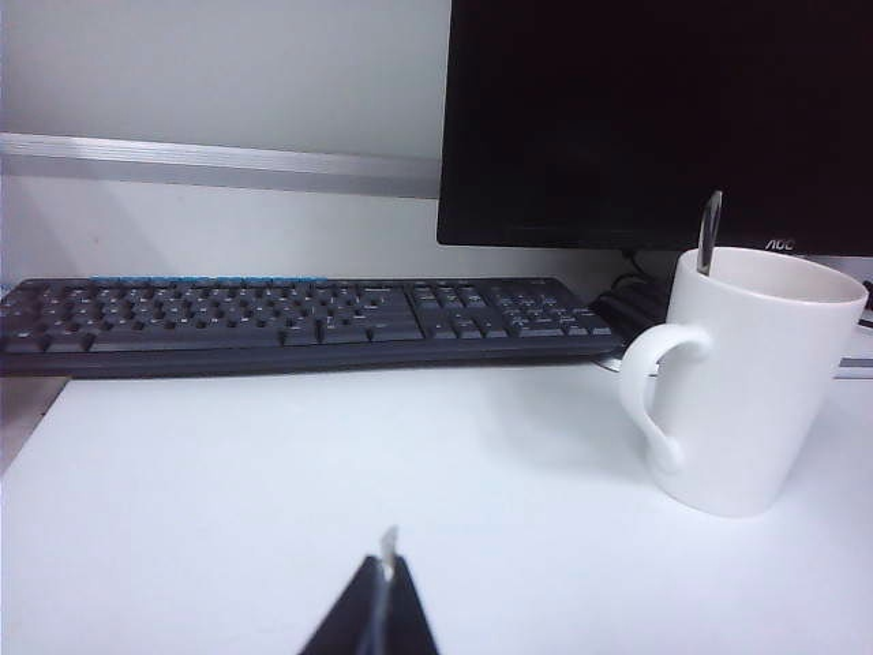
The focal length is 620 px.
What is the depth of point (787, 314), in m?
0.272
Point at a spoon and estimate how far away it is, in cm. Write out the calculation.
Pixel: (709, 236)
Opposite edges: (701, 274), (715, 191)
Size in pixels = √((715 - 701)² + (274 - 191)²) = 84 px
True size ≈ 3.9 cm
Depth = focal length · true size / size in pixels = 620 · 3.9 / 84 = 28.8 cm
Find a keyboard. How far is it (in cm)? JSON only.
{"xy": [302, 321], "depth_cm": 43.7}
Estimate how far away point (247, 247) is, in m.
0.601
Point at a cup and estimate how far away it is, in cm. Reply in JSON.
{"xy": [744, 381], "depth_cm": 29.1}
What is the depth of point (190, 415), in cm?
36.3
